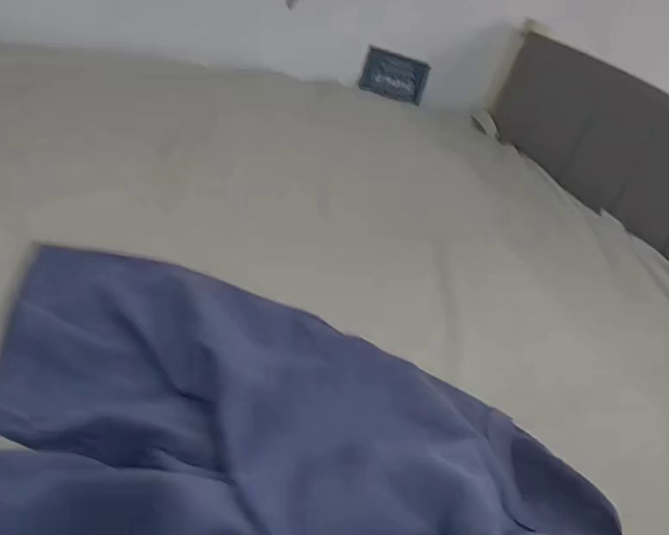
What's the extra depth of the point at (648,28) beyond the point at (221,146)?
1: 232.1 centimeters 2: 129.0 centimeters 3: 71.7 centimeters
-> 3
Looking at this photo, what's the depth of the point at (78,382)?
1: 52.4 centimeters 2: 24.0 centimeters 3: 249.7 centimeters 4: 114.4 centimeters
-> 2
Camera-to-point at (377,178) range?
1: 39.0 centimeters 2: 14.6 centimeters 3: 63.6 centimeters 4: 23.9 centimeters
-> 3
